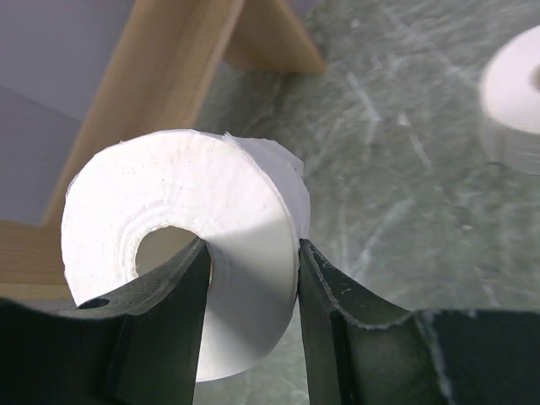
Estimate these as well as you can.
Q1. Give an estimate of the distance between point (281, 326) and the bare white roll @ (169, 198). Report lengths in cm.
A1. 7.2 cm

Q2. How far back from the lens is point (142, 213)? Report lengths in cm.
A2. 13.8 cm

Q3. Give me the range from the camera to point (281, 322). Report lengths in cm.
A3. 14.1 cm

